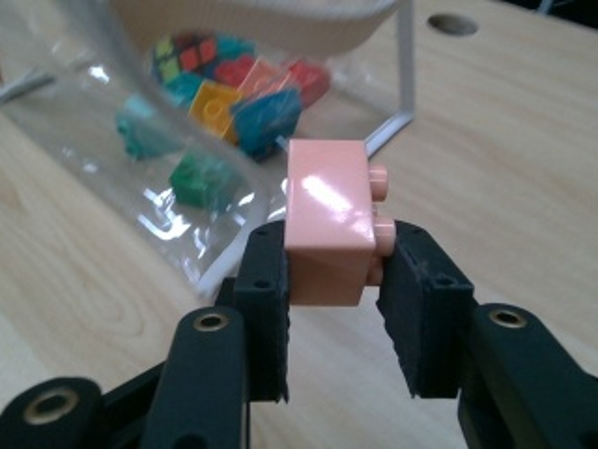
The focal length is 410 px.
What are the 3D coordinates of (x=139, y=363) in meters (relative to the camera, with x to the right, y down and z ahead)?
(-0.071, 0.062, 0.182)

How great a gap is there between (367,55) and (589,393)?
0.355 meters

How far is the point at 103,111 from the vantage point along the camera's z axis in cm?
29.7

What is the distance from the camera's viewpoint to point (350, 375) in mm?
181

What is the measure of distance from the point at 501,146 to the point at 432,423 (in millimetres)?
199

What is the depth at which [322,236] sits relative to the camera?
0.085 m

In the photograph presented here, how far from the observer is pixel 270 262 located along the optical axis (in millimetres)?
80

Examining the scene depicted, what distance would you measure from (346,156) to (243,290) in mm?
45

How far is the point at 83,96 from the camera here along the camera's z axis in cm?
30.8

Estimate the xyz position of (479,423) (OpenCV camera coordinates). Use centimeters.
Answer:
(3.0, 3.3, 6.6)

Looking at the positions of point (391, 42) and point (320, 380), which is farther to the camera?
point (391, 42)

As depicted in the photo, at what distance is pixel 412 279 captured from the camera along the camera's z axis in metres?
0.077

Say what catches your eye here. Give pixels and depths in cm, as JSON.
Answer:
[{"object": "pink brick", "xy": [331, 223], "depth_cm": 8.7}]

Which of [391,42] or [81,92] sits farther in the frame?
[391,42]

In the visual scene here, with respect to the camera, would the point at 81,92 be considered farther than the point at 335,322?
Yes

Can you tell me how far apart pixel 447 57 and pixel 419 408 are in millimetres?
309

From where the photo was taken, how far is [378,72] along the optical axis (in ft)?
1.125

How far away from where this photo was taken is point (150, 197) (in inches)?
9.66
